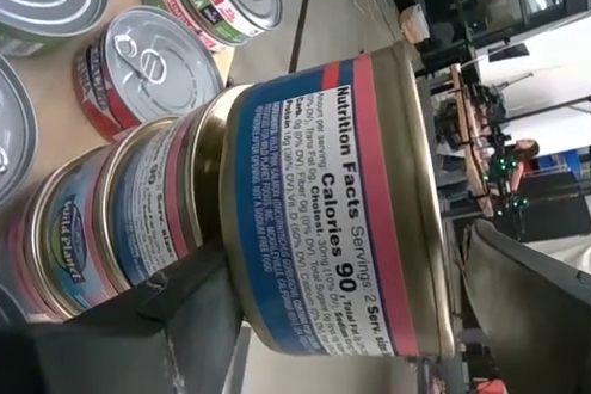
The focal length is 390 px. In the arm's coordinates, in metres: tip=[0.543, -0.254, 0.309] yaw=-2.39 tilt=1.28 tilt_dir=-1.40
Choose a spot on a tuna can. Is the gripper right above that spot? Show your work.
Tuna can: pixel (331, 221)
Going straight down, the gripper lands at: (85, 298)
Error right in the picture: about -0.027 m, after correcting for the viewing angle (in raw pixels, the point is right of the landing spot)
Error up in the picture: about -0.006 m, after correcting for the viewing angle (in raw pixels, the point is above the landing spot)
Picture right, in the arm's axes = (cos(yaw), sin(yaw)) = (cos(-2.39), sin(-2.39)) = (-0.731, -0.683)
Picture up, in the arm's axes = (-sin(yaw), cos(yaw)) = (0.683, -0.731)
Move = error right * picture right + error up * picture up = -0.027 * (-0.731, -0.683) + (-0.006) * (0.683, -0.731) = (0.016, 0.023) m
New position = tip + move = (0.543, -0.254) + (0.016, 0.023) = (0.559, -0.231) m
Length of the move = sqrt(0.016^2 + 0.023^2) = 0.028 m
Lined up (within 0.02 m)? 0.028 >= 0.02, so no
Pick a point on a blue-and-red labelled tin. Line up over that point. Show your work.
Blue-and-red labelled tin: pixel (73, 266)
Going straight down, the gripper lands at: (85, 298)
Error right in the picture: about -0.023 m
Error up in the picture: about 0.001 m
Picture right, in the arm's axes = (cos(yaw), sin(yaw)) = (cos(-2.39), sin(-2.39)) = (-0.731, -0.683)
Picture up, in the arm's axes = (-sin(yaw), cos(yaw)) = (0.683, -0.731)
Move = error right * picture right + error up * picture up = -0.023 * (-0.731, -0.683) + 0.001 * (0.683, -0.731) = (0.017, 0.015) m
New position = tip + move = (0.543, -0.254) + (0.017, 0.015) = (0.560, -0.239) m
Length of the move = sqrt(0.017^2 + 0.015^2) = 0.023 m
Already lined up (within 0.02 m)? 0.023 >= 0.02, so no
